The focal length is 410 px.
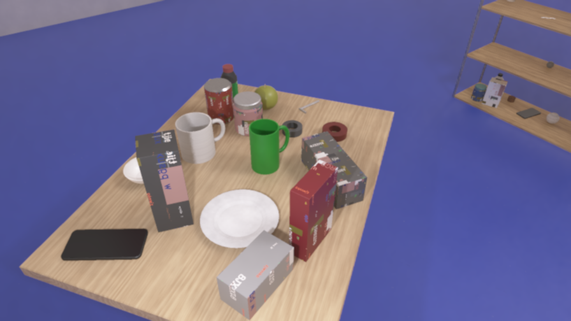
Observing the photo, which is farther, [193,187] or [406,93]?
[406,93]

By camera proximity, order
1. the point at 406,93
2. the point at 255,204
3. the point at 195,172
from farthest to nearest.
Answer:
the point at 406,93 > the point at 195,172 > the point at 255,204

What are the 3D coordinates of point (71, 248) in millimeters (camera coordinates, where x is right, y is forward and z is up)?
(-421, 808, -172)

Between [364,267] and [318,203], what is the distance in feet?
3.54

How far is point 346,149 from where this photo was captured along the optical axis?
1067 millimetres

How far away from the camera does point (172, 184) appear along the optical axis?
782mm

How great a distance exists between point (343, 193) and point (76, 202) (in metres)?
1.60

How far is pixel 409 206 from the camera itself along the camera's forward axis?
1.98 meters

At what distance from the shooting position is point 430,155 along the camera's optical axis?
2.28m

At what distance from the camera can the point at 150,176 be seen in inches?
29.71

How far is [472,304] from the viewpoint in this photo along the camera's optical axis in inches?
62.18

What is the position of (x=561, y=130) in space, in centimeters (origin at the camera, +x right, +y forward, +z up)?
(163.9, 244.8, 17.6)

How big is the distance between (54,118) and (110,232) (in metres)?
2.06

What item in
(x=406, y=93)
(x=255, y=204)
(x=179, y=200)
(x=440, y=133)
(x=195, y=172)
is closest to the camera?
(x=179, y=200)

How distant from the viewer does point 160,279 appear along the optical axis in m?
0.76

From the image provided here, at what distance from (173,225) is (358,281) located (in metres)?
1.02

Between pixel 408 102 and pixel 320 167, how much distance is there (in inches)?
84.23

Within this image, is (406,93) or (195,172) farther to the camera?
(406,93)

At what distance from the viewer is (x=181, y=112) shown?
119.9cm

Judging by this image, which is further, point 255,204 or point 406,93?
point 406,93

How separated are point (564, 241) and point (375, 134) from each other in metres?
1.28

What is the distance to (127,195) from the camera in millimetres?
934

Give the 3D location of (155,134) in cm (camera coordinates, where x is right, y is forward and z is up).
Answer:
(-24.6, 77.8, 4.9)
